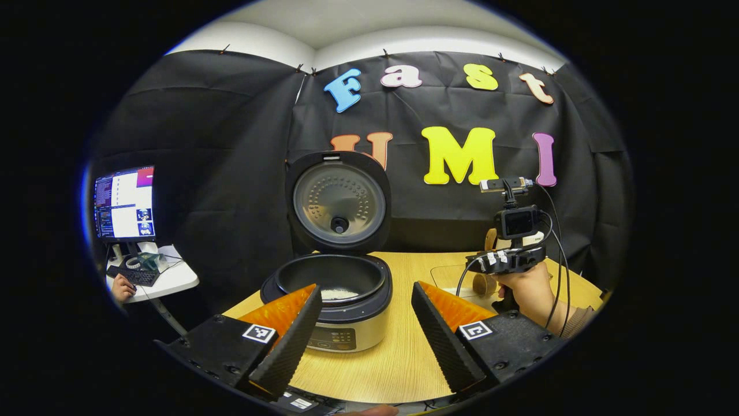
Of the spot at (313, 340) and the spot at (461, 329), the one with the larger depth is the spot at (313, 340).
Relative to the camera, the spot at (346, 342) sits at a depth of 0.19 metres.
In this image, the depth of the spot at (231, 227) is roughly 0.72 metres.
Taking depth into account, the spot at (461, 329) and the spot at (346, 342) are 0.21 metres apart.
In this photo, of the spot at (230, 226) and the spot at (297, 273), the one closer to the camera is the spot at (297, 273).
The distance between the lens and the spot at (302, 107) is 0.89 metres.
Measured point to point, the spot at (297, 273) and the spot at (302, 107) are 1.04 metres apart.
